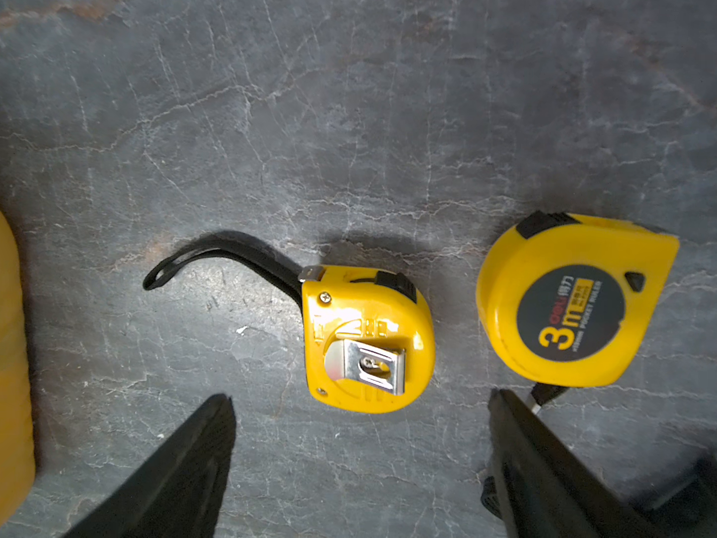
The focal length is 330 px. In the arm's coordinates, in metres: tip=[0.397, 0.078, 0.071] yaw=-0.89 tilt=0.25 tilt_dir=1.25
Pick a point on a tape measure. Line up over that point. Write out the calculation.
Tape measure: pixel (572, 278)
Where the gripper would land: (374, 343)
Offset right in the picture ≈ 0.066 m
Offset up in the picture ≈ 0.033 m
Picture right, in the arm's axes = (cos(yaw), sin(yaw)) = (cos(-0.89), sin(-0.89)) = (0.629, -0.777)
Picture up, in the arm's axes = (-sin(yaw), cos(yaw)) = (0.777, 0.629)
Move = offset right · picture right + offset up · picture up = 0.066 · (0.629, -0.777) + 0.033 · (0.777, 0.629) = (0.067, -0.031) m
Target = tip + move = (0.397, 0.078) + (0.067, -0.031) = (0.464, 0.047) m
Length of the move = √(0.067² + (-0.031)²) = 0.074 m
Lined up before moving (within 0.02 m)? 0.074 ≥ 0.02, so no
